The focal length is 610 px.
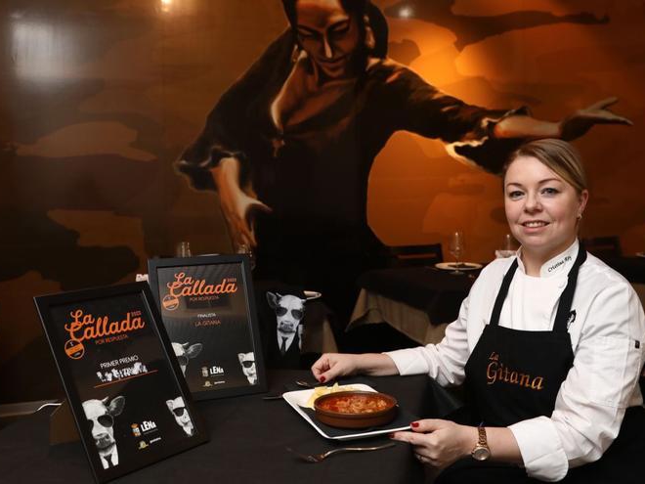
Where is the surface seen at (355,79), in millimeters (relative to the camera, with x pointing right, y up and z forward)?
(262, 1300, 4898)

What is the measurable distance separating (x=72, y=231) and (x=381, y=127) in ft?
8.21

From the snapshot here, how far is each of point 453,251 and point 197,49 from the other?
2.40 m

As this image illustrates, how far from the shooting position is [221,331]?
145cm

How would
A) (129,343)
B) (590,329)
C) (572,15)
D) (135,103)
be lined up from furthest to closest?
1. (572,15)
2. (135,103)
3. (590,329)
4. (129,343)

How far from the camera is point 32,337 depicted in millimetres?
4348

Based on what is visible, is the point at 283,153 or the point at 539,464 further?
the point at 283,153

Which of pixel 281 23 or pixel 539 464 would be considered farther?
pixel 281 23

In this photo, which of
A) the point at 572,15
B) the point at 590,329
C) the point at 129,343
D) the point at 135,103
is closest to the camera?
the point at 129,343

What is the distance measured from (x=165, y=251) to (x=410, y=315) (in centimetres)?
201

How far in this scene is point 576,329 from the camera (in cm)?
145

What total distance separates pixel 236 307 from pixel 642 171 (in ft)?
16.9

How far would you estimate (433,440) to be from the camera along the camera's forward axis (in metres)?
1.18

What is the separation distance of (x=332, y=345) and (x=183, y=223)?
197 centimetres

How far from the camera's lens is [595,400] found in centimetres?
133

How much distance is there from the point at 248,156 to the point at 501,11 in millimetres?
2475

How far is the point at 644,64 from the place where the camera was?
17.9 feet

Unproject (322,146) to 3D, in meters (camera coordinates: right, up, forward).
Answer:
(0.00, 0.76, 4.86)

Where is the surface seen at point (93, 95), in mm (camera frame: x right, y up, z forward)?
(-1643, 1051, 4383)

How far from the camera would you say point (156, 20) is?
446 centimetres

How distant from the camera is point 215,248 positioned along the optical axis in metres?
4.68

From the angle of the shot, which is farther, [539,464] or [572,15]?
[572,15]

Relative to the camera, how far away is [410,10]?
4922mm
